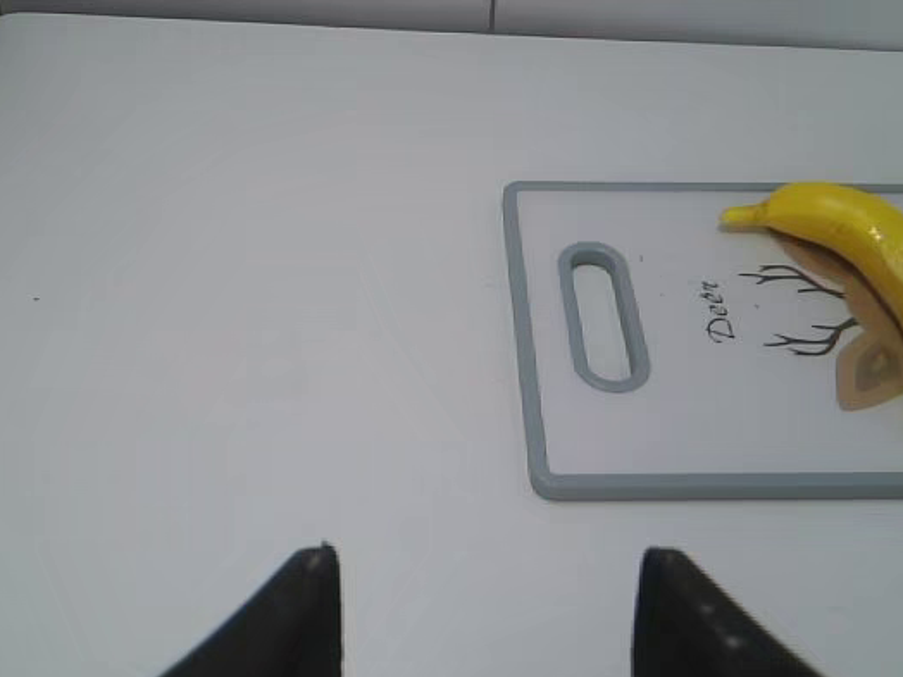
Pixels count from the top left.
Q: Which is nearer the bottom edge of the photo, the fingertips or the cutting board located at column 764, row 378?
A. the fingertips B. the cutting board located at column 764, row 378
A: A
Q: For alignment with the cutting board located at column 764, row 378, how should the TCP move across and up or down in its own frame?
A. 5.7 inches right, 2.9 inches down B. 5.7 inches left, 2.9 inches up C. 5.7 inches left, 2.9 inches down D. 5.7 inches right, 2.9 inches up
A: A
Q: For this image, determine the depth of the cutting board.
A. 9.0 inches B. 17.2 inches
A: B
